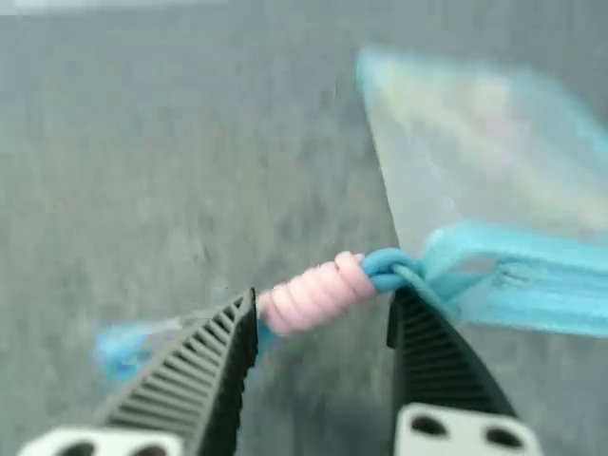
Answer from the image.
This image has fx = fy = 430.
Point (489,79) is at a depth of 9.7 in.
Checking point (184,69) against the pouch at (475,142), the farther from the camera turns out to be point (184,69).
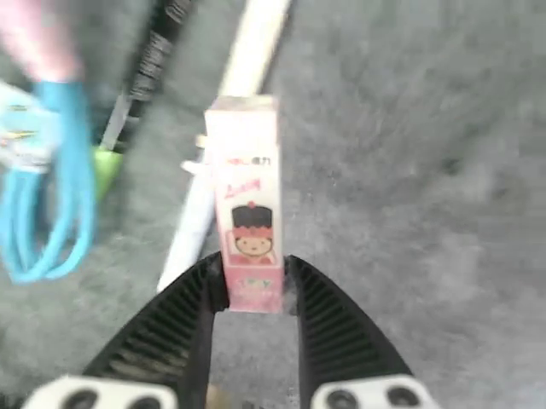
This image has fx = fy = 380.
Point (241,346) is at a depth of 8.0 in.
Checking the small pink-and-white rectangular box at (247,204) against point (382,180), the farther from the camera turns out to be point (382,180).
